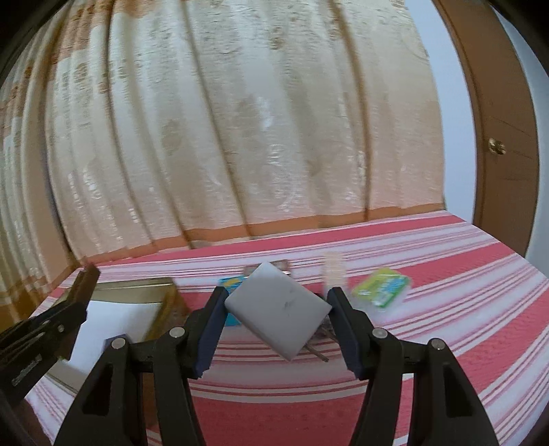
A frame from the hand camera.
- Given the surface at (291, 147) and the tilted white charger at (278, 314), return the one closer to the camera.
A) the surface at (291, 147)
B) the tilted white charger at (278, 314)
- B) the tilted white charger at (278, 314)
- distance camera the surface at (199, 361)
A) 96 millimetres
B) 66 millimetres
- B) 66 millimetres
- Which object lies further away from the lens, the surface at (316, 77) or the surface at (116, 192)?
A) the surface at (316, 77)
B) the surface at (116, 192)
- B) the surface at (116, 192)
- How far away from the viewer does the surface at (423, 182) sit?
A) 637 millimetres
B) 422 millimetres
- B) 422 millimetres
